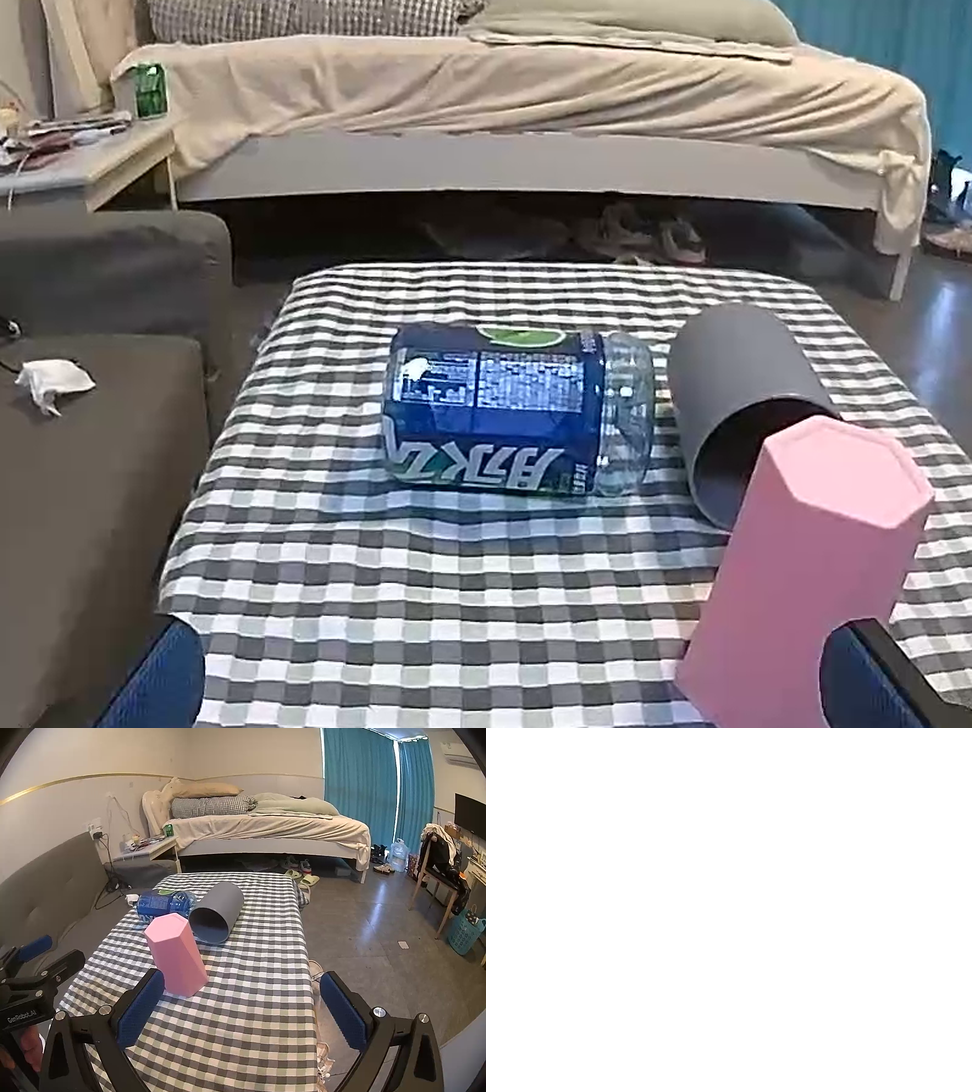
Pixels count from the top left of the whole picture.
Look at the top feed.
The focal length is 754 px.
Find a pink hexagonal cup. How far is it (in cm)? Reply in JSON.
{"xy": [799, 588], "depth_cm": 19.2}
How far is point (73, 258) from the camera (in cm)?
85.0
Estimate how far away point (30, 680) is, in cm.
45.0
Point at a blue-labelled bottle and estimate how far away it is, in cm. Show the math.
Pixel: (515, 423)
Edge pixels: (381, 407), (653, 416)
Size in the image = sqrt((653 - 381)**2 + (416 - 407)**2) = 272 px
Physical size ~ 11.0 cm
Distance = focal length * physical size / size in the image = 754 * 11.0 / 272 = 30.5 cm
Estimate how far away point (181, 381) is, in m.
0.843
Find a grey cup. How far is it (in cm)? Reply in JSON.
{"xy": [742, 405], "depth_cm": 28.1}
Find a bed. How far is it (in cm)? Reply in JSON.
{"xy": [515, 112], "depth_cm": 154.8}
